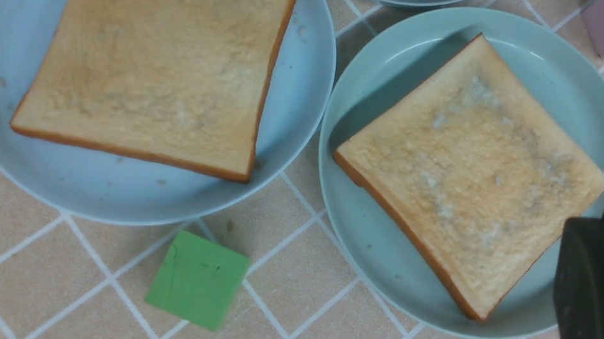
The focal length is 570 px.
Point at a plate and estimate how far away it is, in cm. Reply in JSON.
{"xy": [114, 188], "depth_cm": 29.5}
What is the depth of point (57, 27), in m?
0.31
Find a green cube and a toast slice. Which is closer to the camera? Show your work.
Green cube: at (199, 277), depth ≈ 26.0 cm
Toast slice: at (148, 90), depth ≈ 30.4 cm
Compare the depths: 26.0 < 30.4
Answer: green cube
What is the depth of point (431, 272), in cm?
31.6
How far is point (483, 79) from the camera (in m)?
0.33
